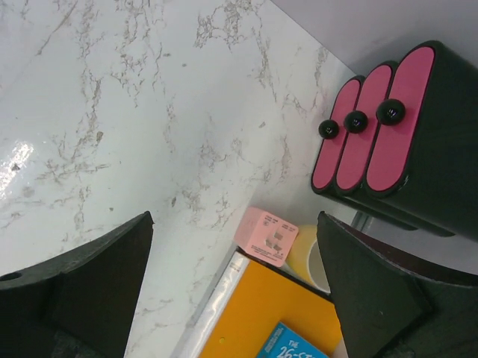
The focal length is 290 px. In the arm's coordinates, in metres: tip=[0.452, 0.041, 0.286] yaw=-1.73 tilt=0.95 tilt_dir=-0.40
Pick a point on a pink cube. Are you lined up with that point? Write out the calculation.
Pink cube: at (266, 236)
Spot straight below the gripper: (173, 203)
Gap right in the picture ≈ 0.113 m
Gap up in the picture ≈ -0.045 m
Picture right, in the arm's axes = (cos(yaw), sin(yaw)) = (cos(-1.73), sin(-1.73)) = (-0.159, -0.987)
Picture up, in the arm's axes = (-sin(yaw), cos(yaw)) = (0.987, -0.159)
Move = gap right * picture right + gap up * picture up = 0.113 * (-0.159, -0.987) + (-0.045) * (0.987, -0.159) = (-0.062, -0.104) m
Goal = tip + move = (0.452, 0.041) + (-0.062, -0.104) = (0.390, -0.063) m
Length of the move = sqrt((-0.062)^2 + (-0.104)^2) = 0.121 m
Lined up (within 0.02 m)? 0.121 >= 0.02, so no
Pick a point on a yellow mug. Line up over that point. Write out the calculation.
Yellow mug: at (304, 260)
Spot straight below the gripper: (173, 203)
Gap right in the picture ≈ 0.148 m
Gap up in the picture ≈ -0.070 m
Picture right, in the arm's axes = (cos(yaw), sin(yaw)) = (cos(-1.73), sin(-1.73)) = (-0.159, -0.987)
Picture up, in the arm's axes = (-sin(yaw), cos(yaw)) = (0.987, -0.159)
Move = gap right * picture right + gap up * picture up = 0.148 * (-0.159, -0.987) + (-0.070) * (0.987, -0.159) = (-0.093, -0.135) m
Goal = tip + move = (0.452, 0.041) + (-0.093, -0.135) = (0.359, -0.094) m
Length of the move = sqrt((-0.093)^2 + (-0.135)^2) = 0.164 m
Lined up before the move (within 0.02 m)? 0.164 >= 0.02, so no
